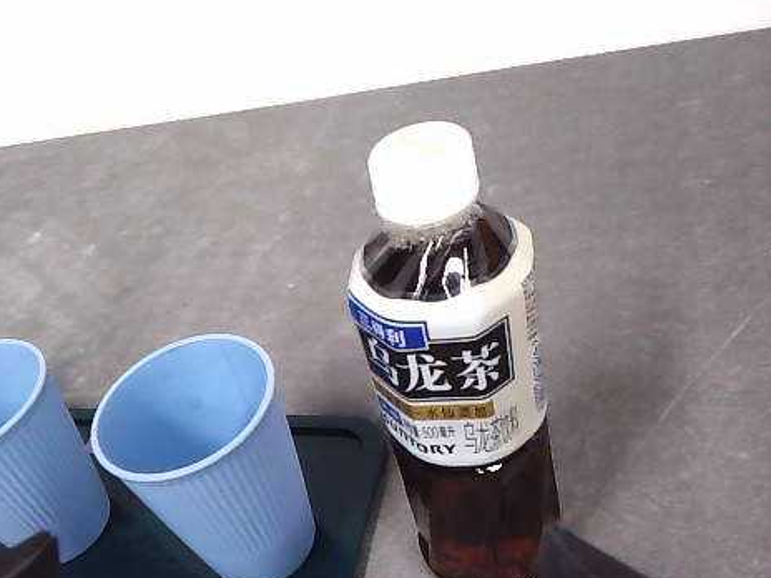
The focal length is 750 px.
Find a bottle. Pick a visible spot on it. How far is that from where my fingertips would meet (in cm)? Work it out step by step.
Where the fingertips would meet: at (305, 552), depth ≈ 12.3 cm
Bottle: at (442, 304), depth ≈ 22.1 cm
Forward = object depth − fingertip depth = 22.1 − 12.3 = 9.8 cm
Right of the fingertips ≈ 4.1 cm
Down from the fingertips ≈ -5.0 cm
Total distance = √(forward² + right² + down²) = √(9.8² + 4.1² + (-5.0)²) = 11.7 cm
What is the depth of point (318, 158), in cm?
65.4
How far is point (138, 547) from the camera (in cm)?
40.4
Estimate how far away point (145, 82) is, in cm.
77.2
